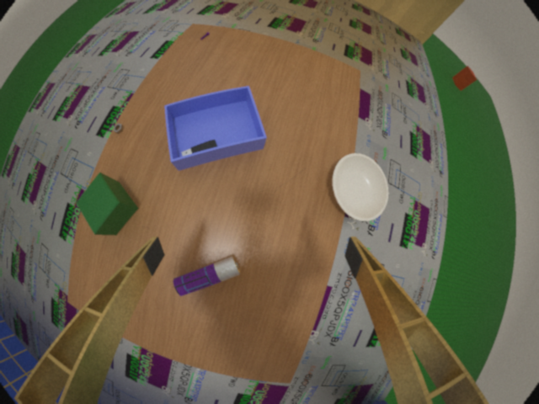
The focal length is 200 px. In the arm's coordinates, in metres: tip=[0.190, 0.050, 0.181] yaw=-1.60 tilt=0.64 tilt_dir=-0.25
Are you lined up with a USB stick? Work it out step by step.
USB stick: pixel (200, 147)
Where the gripper would land if lowered straight down: (243, 241)
Offset right in the picture: about -0.051 m
Offset up in the picture: about 0.106 m
Picture right, in the arm's axes = (cos(yaw), sin(yaw)) = (cos(-1.60), sin(-1.60)) = (-0.029, -1.000)
Picture up, in the arm's axes = (-sin(yaw), cos(yaw)) = (1.000, -0.029)
Move = offset right * picture right + offset up * picture up = -0.051 * (-0.029, -1.000) + 0.106 * (1.000, -0.029) = (0.107, 0.048) m
Target = tip + move = (0.190, 0.050) + (0.107, 0.048) = (0.297, 0.098) m
Distance to move = sqrt(0.107^2 + 0.048^2) = 0.117 m
Lined up (within 0.02 m)? 0.117 >= 0.02, so no
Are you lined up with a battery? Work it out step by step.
Battery: pixel (206, 276)
Where the gripper would land if lowered straight down: (243, 241)
Offset right in the picture: about -0.039 m
Offset up in the picture: about -0.035 m
Picture right, in the arm's axes = (cos(yaw), sin(yaw)) = (cos(-1.60), sin(-1.60)) = (-0.029, -1.000)
Picture up, in the arm's axes = (-sin(yaw), cos(yaw)) = (1.000, -0.029)
Move = offset right * picture right + offset up * picture up = -0.039 * (-0.029, -1.000) + (-0.035) * (1.000, -0.029) = (-0.034, 0.040) m
Target = tip + move = (0.190, 0.050) + (-0.034, 0.040) = (0.156, 0.090) m
Distance to move = sqrt((-0.034)^2 + 0.040^2) = 0.052 m
Lined up (within 0.02 m)? 0.052 >= 0.02, so no
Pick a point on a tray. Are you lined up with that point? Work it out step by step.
Tray: pixel (215, 124)
Where the gripper would land if lowered straight down: (243, 241)
Offset right in the picture: about -0.038 m
Offset up in the picture: about 0.141 m
Picture right, in the arm's axes = (cos(yaw), sin(yaw)) = (cos(-1.60), sin(-1.60)) = (-0.029, -1.000)
Picture up, in the arm's axes = (-sin(yaw), cos(yaw)) = (1.000, -0.029)
Move = offset right * picture right + offset up * picture up = -0.038 * (-0.029, -1.000) + 0.141 * (1.000, -0.029) = (0.142, 0.034) m
Target = tip + move = (0.190, 0.050) + (0.142, 0.034) = (0.332, 0.084) m
Distance to move = sqrt(0.142^2 + 0.034^2) = 0.146 m
Lined up (within 0.02 m)? 0.146 >= 0.02, so no
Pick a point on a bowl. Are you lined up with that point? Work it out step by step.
Bowl: pixel (360, 187)
Where the gripper would land if lowered straight down: (243, 241)
Offset right in the picture: about 0.149 m
Offset up in the picture: about 0.065 m
Picture right, in the arm's axes = (cos(yaw), sin(yaw)) = (cos(-1.60), sin(-1.60)) = (-0.029, -1.000)
Picture up, in the arm's axes = (-sin(yaw), cos(yaw)) = (1.000, -0.029)
Move = offset right * picture right + offset up * picture up = 0.149 * (-0.029, -1.000) + 0.065 * (1.000, -0.029) = (0.061, -0.151) m
Target = tip + move = (0.190, 0.050) + (0.061, -0.151) = (0.251, -0.101) m
Distance to move = sqrt(0.061^2 + (-0.151)^2) = 0.163 m
Lined up (within 0.02 m)? 0.163 >= 0.02, so no
